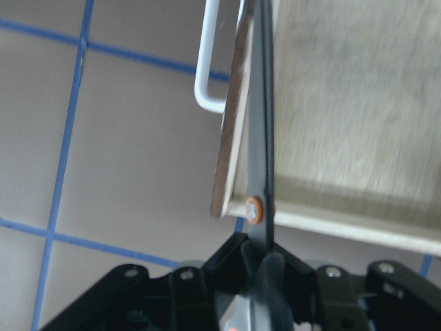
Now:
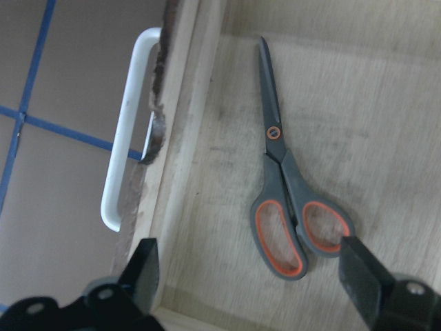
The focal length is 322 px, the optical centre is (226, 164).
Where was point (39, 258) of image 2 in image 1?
[110, 182]
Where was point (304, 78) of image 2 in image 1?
out of view
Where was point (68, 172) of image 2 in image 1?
[133, 94]
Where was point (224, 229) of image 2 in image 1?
[311, 106]
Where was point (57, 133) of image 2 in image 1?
[119, 56]
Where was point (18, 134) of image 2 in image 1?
[82, 61]
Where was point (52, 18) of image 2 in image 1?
out of view
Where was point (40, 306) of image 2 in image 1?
on the gripper
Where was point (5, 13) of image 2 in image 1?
out of view
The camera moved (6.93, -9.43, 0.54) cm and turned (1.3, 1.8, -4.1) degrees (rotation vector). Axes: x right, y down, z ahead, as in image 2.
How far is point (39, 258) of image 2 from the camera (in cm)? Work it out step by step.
Match in image 1: (110, 182)
Lens distortion: small
Without the rotation = (110, 182) rotated by (-1.3, -1.8, 4.1) degrees = (97, 181)
Parallax in y = 181 - 258 = -77 px
Pixels from centre = 181 - 164 = 17 px
Depth = (focal length * move down - pixels from centre * move ahead) / parallax = (322 * (-9.43) - 17 * 0.54) / (-77) = (-3036.46 - 9.18) / (-77) = -3045.64 / (-77) = 39.6 cm
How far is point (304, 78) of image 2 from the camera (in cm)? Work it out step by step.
Match in image 1: out of view, so can't triangulate
Estimated depth ~ 26.0 cm
